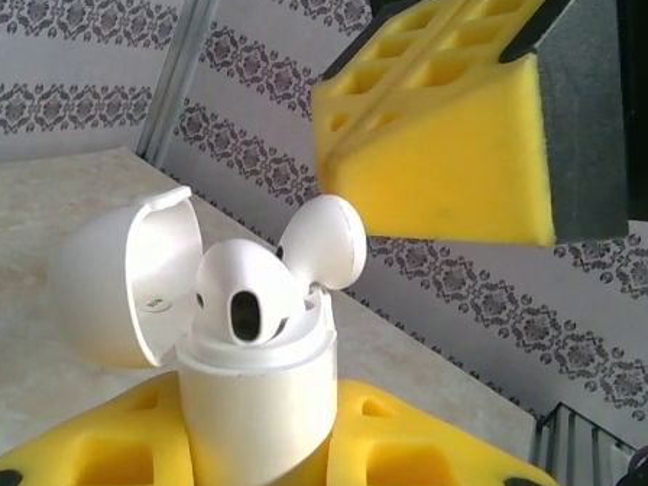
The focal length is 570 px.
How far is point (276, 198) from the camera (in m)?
0.899
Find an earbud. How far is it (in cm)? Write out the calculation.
Pixel: (246, 295)
Edge pixels: (209, 328), (277, 259)
Size in pixels = √((277 - 209)² + (328 - 259)²) = 97 px
Real size ≈ 1.3 cm
Depth = focal length · real size / size in pixels = 570 · 1.3 / 97 = 7.6 cm
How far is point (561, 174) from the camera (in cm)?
9.9
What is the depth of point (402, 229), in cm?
10.3
